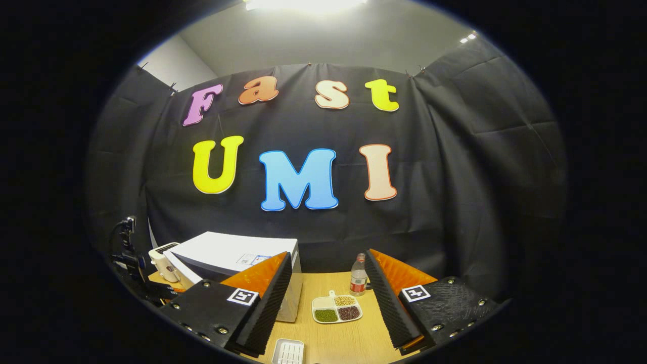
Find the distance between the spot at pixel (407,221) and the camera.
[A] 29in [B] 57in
[A] 29in
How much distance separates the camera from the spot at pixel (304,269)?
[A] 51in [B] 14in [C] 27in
[C] 27in
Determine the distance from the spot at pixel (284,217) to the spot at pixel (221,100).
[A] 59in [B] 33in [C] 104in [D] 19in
[B] 33in
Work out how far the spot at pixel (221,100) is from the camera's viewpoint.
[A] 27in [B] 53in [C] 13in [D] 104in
[A] 27in
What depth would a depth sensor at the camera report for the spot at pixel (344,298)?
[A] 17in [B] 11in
[A] 17in
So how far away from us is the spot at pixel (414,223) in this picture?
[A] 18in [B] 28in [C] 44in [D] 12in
[B] 28in
